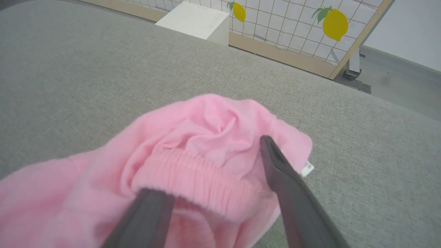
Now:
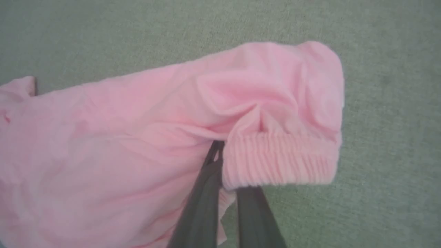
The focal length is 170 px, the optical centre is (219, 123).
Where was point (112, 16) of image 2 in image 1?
[131, 79]
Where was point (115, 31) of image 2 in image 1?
[131, 95]
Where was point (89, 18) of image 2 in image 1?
[104, 72]
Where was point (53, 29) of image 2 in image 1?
[58, 71]
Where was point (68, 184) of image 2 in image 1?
out of view
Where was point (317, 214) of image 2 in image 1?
out of view
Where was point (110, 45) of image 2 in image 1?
[121, 110]
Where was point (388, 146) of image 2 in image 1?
out of view
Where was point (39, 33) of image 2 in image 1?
[40, 69]
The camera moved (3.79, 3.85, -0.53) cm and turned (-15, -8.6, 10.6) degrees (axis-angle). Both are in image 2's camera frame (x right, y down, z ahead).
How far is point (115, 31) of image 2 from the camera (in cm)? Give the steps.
In image 1: (131, 95)
Lens distortion: small
With the camera's turn undone = (131, 95) rotated by (15, 8.6, -10.6) degrees = (149, 65)
Disparity in x = 149 - 115 = 34 px
Pixels from centre = 149 - 219 = -70 px
Depth = (focal length × move right - pixels from centre × move ahead) / disparity = (170 × 3.79 - (-70) × (-0.53)) / 34 = (644.3 - 37.1) / 34 = 607.2 / 34 = 17.9 cm
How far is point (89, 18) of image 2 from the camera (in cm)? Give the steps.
In image 1: (104, 72)
Lens distortion: too large to triangulate
Depth by eye ≈ 18.5 cm
